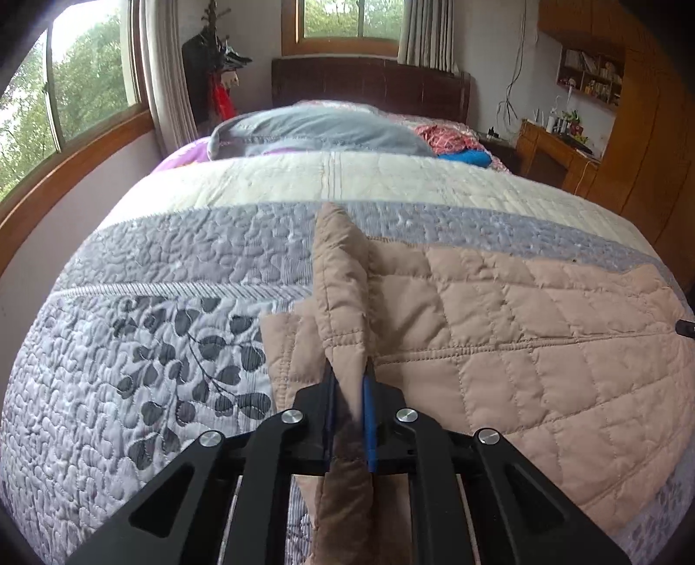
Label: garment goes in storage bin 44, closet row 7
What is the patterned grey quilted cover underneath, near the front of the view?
The tan quilted garment

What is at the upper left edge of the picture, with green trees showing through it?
It is a window with a wooden frame.

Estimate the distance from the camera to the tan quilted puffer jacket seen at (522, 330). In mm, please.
151 millimeters.

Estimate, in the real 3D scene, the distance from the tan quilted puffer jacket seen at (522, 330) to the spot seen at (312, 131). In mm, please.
742 millimeters.

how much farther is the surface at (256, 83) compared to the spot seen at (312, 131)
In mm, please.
1069 millimeters.

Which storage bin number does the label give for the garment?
The label says storage bin 44.

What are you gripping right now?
A tan quilted garment

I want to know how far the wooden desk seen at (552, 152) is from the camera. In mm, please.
1616 millimeters.

